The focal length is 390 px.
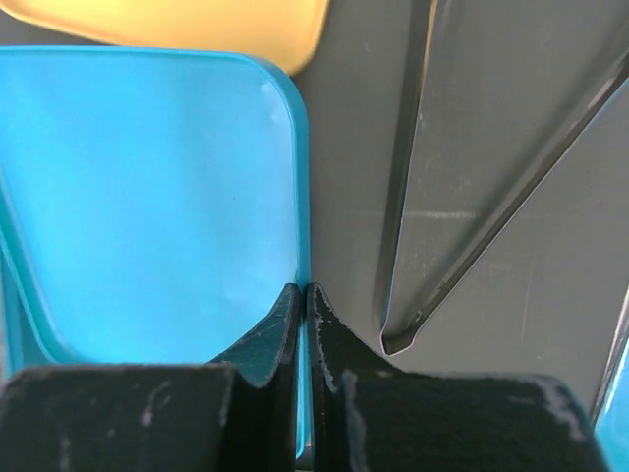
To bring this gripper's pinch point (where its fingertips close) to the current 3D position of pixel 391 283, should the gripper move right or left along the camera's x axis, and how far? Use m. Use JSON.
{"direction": "right", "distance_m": 0.057}

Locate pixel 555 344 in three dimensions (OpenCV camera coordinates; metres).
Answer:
(0.164, 0.072, 0.259)

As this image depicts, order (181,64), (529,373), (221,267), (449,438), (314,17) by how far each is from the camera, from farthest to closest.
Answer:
(529,373) > (314,17) > (221,267) > (181,64) > (449,438)

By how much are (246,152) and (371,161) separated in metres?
0.11

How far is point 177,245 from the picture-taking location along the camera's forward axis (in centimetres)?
19.4

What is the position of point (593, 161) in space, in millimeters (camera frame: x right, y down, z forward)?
(171, -48, 234)

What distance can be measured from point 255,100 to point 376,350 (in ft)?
0.63

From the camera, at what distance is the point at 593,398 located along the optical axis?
0.26 m

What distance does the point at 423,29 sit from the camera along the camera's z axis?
0.760 feet

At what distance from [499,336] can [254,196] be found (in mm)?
198

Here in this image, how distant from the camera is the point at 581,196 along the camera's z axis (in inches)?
9.39

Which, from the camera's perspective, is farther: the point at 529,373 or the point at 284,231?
the point at 529,373

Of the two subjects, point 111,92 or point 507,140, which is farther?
point 507,140

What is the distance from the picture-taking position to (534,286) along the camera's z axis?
253mm

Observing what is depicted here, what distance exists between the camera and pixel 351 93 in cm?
24.4

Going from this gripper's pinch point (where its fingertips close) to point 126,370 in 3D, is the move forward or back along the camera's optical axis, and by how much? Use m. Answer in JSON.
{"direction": "back", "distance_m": 0.116}

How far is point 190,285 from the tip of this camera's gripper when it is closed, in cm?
7.9

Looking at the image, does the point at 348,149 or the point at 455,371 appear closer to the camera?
the point at 348,149

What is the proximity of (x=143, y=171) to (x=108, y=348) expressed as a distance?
0.12 metres

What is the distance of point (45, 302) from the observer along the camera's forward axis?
230 millimetres

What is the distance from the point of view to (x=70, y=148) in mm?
191

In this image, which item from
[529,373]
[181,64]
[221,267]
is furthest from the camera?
[529,373]

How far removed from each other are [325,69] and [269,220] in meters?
0.12

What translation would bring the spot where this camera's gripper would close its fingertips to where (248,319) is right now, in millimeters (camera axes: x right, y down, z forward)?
(-29, 20, 43)

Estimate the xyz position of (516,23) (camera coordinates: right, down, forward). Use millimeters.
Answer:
(119, -127, 225)

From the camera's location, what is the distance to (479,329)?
0.865ft

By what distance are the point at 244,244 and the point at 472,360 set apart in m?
0.19
